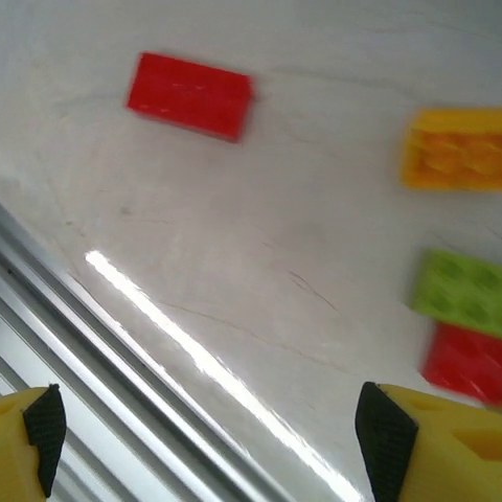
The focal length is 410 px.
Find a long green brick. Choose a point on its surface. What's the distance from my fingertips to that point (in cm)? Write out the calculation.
Where the fingertips would meet: at (209, 407), depth ≈ 9.3 cm
Long green brick: at (466, 292), depth ≈ 18.8 cm
Forward = object depth - fingertip depth = 18.8 - 9.3 = 9.5 cm
Right of the fingertips ≈ 12.0 cm
Down from the fingertips ≈ -1.7 cm
Distance = √(forward² + right² + down²) = √(9.5² + 12.0² + (-1.7)²) = 15.4 cm
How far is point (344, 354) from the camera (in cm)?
21.9
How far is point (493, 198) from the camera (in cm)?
20.2
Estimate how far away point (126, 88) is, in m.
0.24
